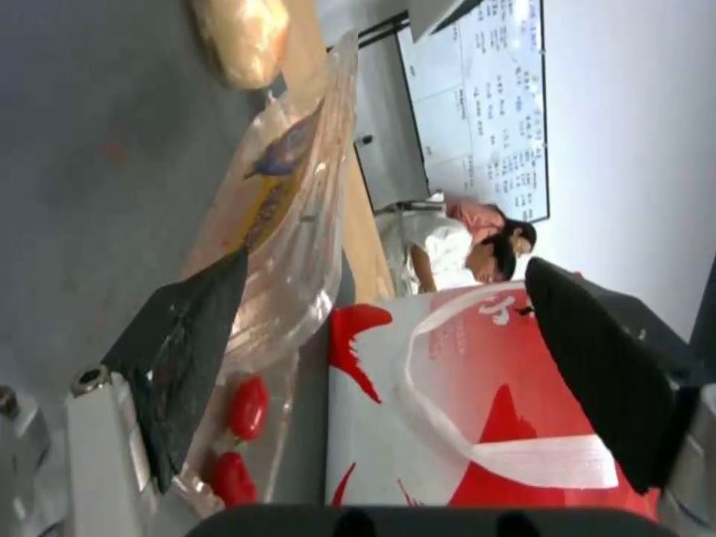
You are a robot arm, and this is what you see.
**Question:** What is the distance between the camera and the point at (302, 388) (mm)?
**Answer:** 358 mm, roughly.

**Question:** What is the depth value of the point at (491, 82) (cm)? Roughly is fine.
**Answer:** Depth: 268 cm.

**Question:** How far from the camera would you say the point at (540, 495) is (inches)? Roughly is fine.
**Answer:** It's about 10 in away.

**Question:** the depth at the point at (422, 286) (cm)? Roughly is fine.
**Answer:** 205 cm, roughly.

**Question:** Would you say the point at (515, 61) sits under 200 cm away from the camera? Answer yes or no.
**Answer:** No

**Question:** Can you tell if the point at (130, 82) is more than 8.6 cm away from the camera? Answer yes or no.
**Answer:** Yes

